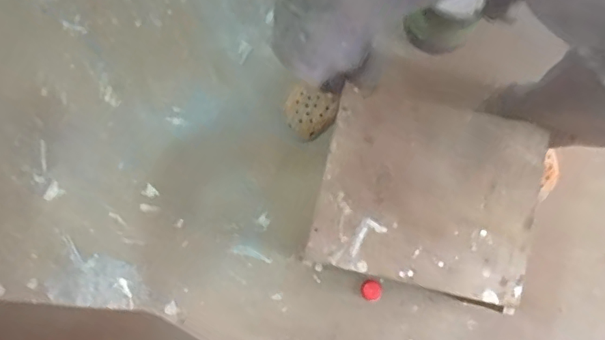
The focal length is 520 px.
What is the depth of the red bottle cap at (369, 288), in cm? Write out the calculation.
Edge pixels: (371, 279), (371, 301)
Actual span ≈ 4.8 cm
Apparent span = 301 - 279 = 22 px
Distance from the camera = focal length * actual span / apparent span = 520 * 4.8 / 22 = 113.5 cm
